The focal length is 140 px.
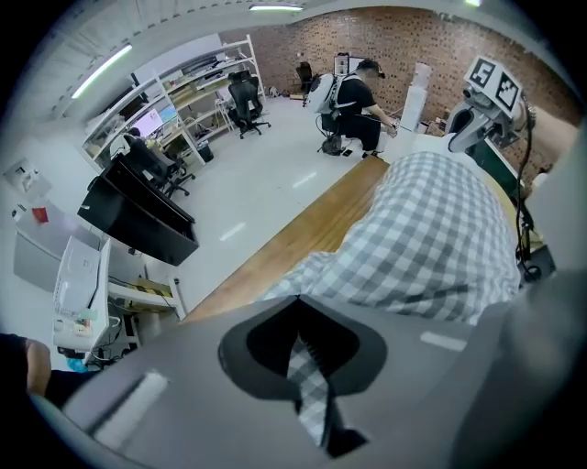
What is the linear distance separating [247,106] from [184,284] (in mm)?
2550

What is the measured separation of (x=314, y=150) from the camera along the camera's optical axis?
1.675 m

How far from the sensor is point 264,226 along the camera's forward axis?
121.4cm

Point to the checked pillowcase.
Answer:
(431, 238)

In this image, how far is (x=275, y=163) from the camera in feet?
5.352

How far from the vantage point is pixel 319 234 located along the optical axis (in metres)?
0.333

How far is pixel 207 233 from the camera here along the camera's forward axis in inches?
49.76

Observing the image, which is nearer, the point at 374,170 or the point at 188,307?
the point at 374,170

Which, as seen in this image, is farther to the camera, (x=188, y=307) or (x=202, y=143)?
(x=202, y=143)

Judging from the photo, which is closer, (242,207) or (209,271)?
(209,271)

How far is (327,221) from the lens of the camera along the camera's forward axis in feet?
1.139

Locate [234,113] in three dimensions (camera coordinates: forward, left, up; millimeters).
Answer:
(1810, 983, 1952)

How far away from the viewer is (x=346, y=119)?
112.2cm

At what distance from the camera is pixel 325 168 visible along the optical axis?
1483mm

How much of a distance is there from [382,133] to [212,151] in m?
2.685

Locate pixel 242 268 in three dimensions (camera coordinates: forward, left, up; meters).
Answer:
(0.314, 0.121, -0.094)

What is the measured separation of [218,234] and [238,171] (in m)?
0.909

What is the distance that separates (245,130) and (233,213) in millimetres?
1900
